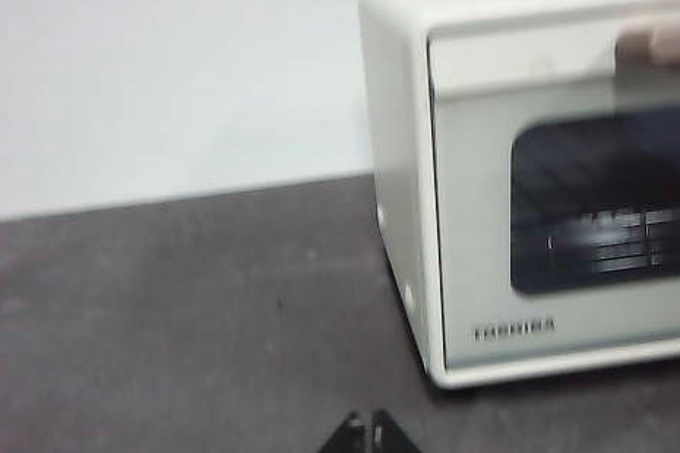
Measured sideways from the fingers, the position of the beige bar handle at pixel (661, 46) is 10 centimetres to the right.
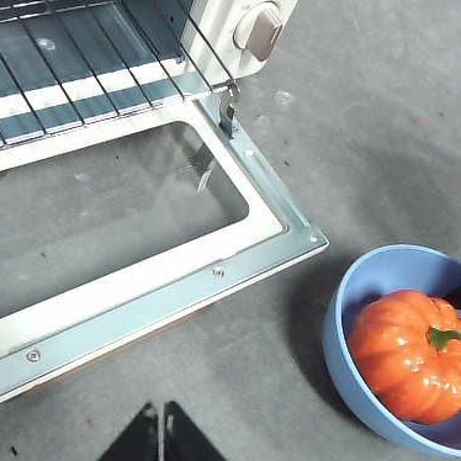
Measured sideways from the fingers, the position of the pumpkin is 15 centimetres to the right.
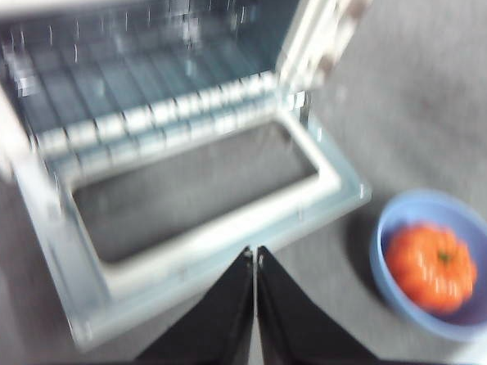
Measured sideways from the fingers, the position of the blue bowl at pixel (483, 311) is 21 centimetres to the right.
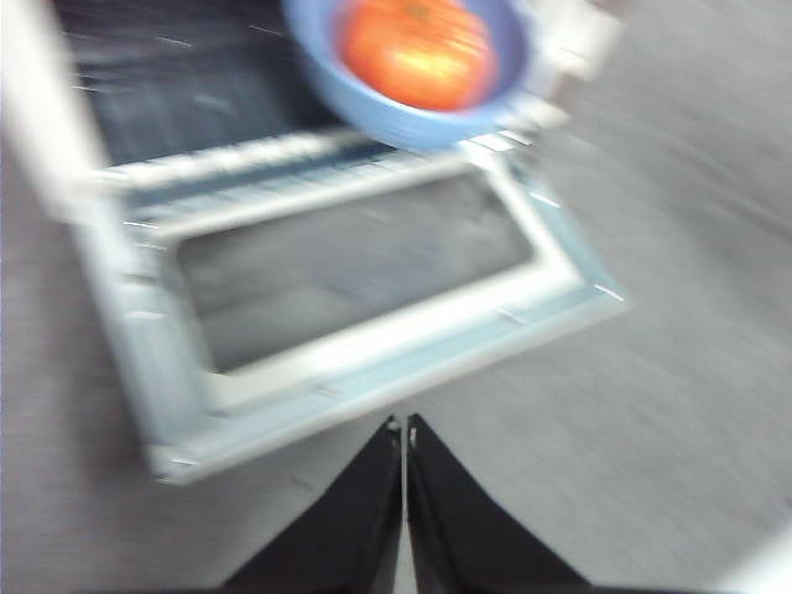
Measured sideways from the fingers, the position of the orange pumpkin is 1 centimetre to the right.
